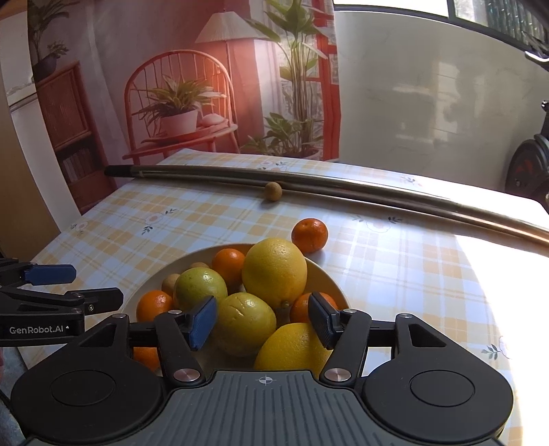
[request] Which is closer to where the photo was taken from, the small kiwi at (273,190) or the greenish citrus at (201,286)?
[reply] The greenish citrus.
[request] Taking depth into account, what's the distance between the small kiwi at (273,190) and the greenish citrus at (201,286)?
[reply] Best guess: 206 mm.
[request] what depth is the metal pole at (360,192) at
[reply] I'd say 329 mm.
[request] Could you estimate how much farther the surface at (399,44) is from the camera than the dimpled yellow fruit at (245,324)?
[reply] The surface at (399,44) is farther by 677 mm.
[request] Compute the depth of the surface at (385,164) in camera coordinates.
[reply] Roughly 1276 mm.
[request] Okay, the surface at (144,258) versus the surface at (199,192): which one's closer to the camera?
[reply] The surface at (144,258), it seems.
